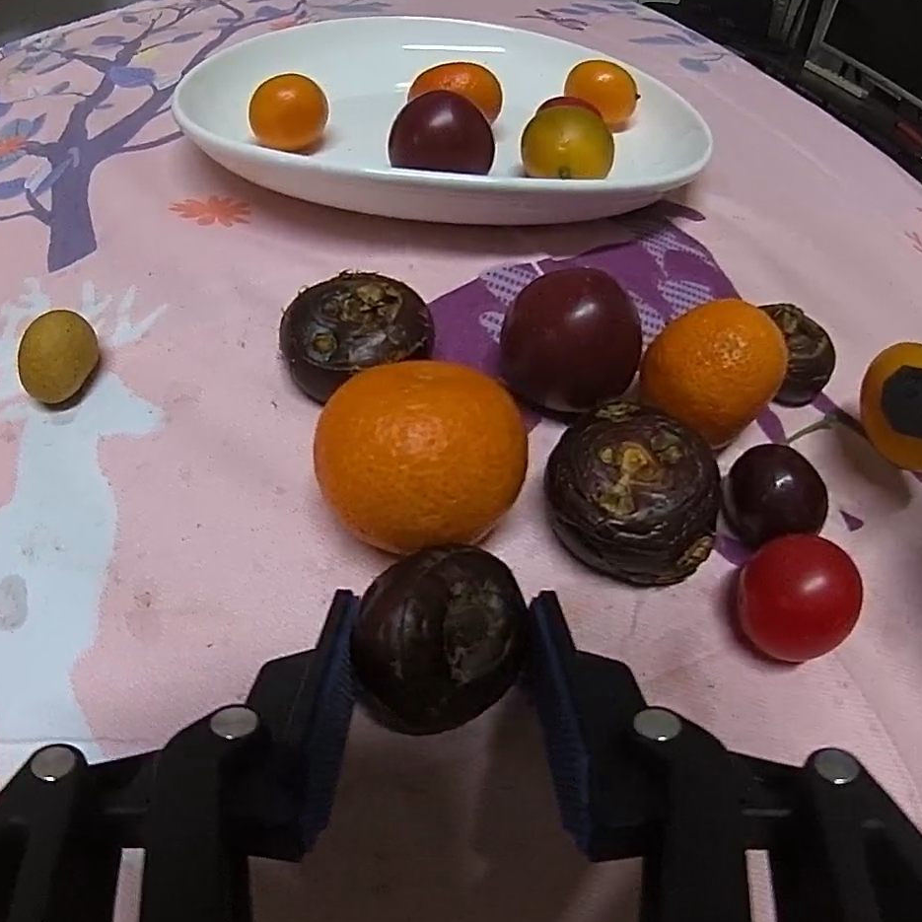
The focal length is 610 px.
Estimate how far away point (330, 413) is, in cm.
12.2
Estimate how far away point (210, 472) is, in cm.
14.6
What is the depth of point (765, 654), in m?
0.126
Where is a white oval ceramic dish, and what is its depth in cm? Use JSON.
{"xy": [651, 183], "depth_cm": 18.7}
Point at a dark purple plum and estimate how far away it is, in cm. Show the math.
Pixel: (573, 339)
Edge pixels: (561, 417), (580, 266)
Span in the image = sqrt((580 - 561)**2 + (417 - 266)**2) = 152 px
True span ~ 4.0 cm
Distance = focal length * true span / span in the image = 610 * 4.0 / 152 = 16.1 cm
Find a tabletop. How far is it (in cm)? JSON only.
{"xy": [156, 505], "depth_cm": 13.8}
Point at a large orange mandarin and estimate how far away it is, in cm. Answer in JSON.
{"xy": [421, 455], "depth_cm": 11.4}
